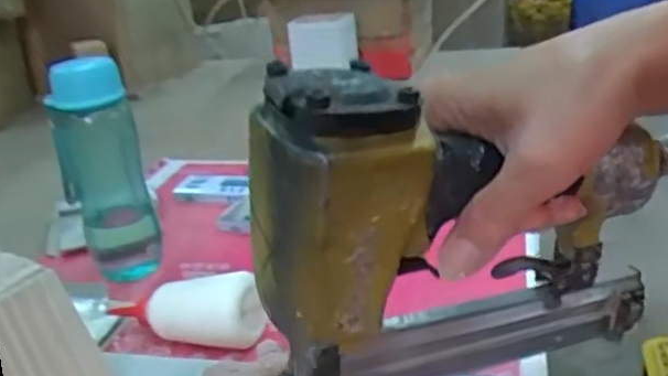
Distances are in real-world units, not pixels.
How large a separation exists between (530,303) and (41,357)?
0.35 metres

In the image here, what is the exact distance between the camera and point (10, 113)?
4.814 feet

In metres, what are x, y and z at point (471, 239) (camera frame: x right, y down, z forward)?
(0.057, 0.021, 0.286)

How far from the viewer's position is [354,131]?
0.24 m

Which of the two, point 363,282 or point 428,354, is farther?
point 428,354

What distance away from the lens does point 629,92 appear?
0.925 feet

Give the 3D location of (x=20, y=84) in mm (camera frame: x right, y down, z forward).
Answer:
(-662, -219, 1462)

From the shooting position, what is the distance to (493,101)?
0.29m

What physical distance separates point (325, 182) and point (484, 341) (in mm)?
157

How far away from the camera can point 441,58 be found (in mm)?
1513

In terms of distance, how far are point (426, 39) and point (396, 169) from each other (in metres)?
1.29

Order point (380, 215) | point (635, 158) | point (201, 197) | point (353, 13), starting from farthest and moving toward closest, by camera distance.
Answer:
point (353, 13)
point (201, 197)
point (635, 158)
point (380, 215)

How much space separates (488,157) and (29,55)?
55.77 inches

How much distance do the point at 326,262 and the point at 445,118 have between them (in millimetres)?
86

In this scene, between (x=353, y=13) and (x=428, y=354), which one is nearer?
(x=428, y=354)

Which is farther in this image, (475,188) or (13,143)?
(13,143)

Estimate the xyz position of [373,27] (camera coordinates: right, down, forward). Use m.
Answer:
(0.082, -0.338, 1.452)

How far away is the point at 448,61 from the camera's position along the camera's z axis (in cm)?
153.8

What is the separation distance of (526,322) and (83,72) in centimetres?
50.6

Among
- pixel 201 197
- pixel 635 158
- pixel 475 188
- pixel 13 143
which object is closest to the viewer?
pixel 475 188

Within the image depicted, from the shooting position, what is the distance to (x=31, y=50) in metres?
1.48

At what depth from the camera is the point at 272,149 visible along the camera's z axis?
251 millimetres

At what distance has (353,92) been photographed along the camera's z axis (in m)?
0.24
